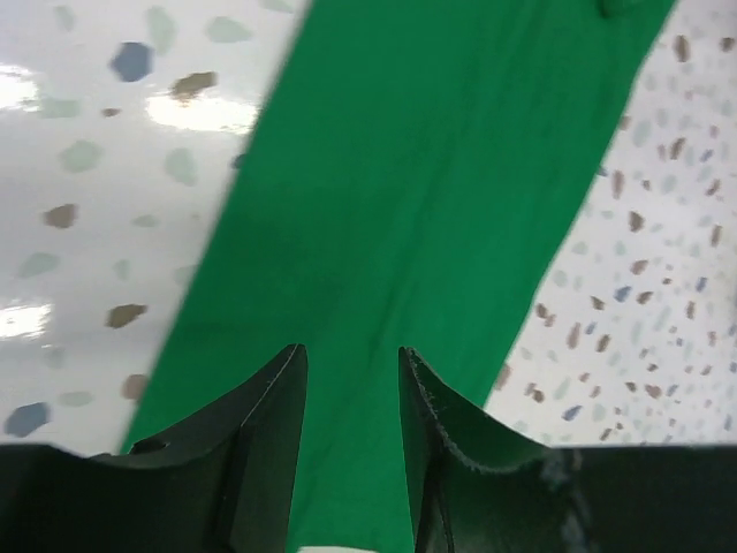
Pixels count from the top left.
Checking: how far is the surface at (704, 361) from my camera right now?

Around 44.7 centimetres.

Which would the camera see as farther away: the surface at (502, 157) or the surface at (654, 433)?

The surface at (654, 433).

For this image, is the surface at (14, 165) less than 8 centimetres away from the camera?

No.

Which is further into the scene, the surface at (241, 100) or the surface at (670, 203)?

The surface at (670, 203).

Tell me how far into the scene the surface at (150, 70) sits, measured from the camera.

Around 17.1 centimetres.

